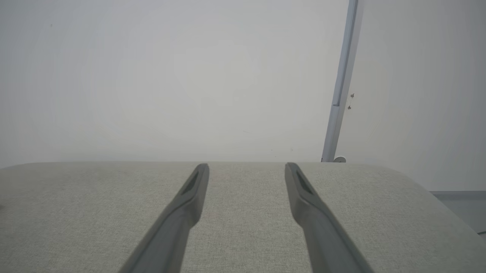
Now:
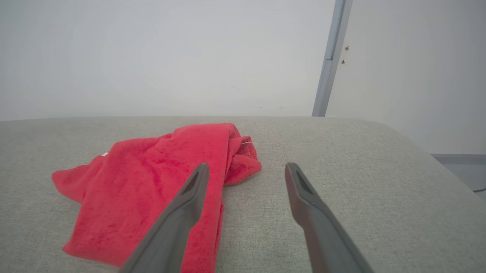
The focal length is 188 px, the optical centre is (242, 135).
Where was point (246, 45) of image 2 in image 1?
[258, 97]
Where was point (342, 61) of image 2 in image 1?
[348, 107]
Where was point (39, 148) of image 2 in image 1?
[70, 199]
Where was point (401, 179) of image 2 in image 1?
[415, 238]
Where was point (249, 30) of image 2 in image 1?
[261, 85]
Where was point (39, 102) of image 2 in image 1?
[67, 146]
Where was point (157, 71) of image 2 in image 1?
[177, 120]
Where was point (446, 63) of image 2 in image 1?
[451, 106]
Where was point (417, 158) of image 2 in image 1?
[430, 212]
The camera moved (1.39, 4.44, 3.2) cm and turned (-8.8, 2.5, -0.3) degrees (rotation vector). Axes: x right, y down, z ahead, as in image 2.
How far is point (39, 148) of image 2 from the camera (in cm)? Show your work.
In image 1: (70, 199)
Lens distortion: too large to triangulate
Depth by eye ≈ 32.5 cm
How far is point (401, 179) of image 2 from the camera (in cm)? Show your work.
In image 1: (415, 238)
Lens distortion: too large to triangulate
Depth by eye ≈ 25.0 cm
